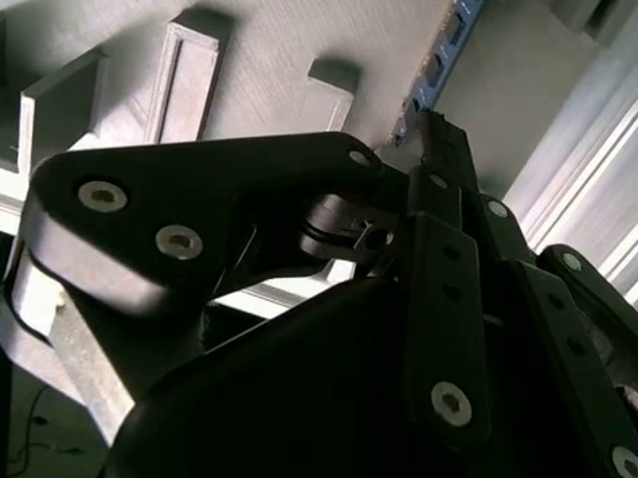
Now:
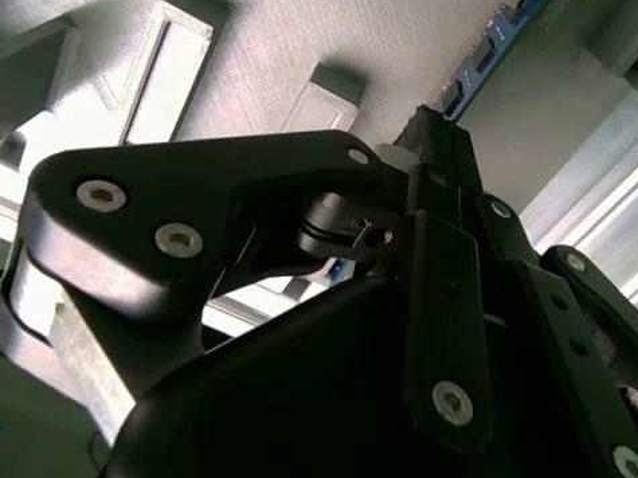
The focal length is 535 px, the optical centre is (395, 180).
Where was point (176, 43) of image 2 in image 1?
[190, 58]
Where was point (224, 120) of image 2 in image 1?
[240, 120]
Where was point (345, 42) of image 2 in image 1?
[335, 37]
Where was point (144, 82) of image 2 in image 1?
[167, 96]
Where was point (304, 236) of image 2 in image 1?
on the gripper
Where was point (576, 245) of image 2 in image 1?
[577, 198]
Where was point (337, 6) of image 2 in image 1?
[323, 6]
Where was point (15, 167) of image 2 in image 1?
hidden
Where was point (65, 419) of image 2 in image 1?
hidden
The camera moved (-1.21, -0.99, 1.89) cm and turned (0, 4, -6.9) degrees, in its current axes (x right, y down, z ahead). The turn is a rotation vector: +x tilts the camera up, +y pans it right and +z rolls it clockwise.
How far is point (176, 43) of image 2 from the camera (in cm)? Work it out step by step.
Match in image 1: (190, 58)
Lens distortion: small
Without the rotation = (190, 58) rotated by (0, -4, 6.9) degrees = (163, 28)
Parallax in y = 28 - 43 = -15 px
Pixels from centre = 28 - 180 = -152 px
Depth = (focal length * move down - pixels from centre * move ahead) / parallax = (535 * (-0.99) - (-152) * 1.89) / (-15) = (-529.65 - (-287.28)) / (-15) = -242.37 / (-15) = 16.2 cm
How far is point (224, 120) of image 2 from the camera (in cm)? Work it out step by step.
Match in image 1: (240, 120)
Lens distortion: small
Without the rotation = (240, 120) rotated by (0, -4, 6.9) degrees = (207, 98)
Parallax in y = 98 - 120 = -22 px
Pixels from centre = 98 - 180 = -82 px
Depth = (focal length * move down - pixels from centre * move ahead) / parallax = (535 * (-0.99) - (-82) * 1.89) / (-22) = (-529.65 - (-154.98)) / (-22) = -374.67 / (-22) = 17.0 cm
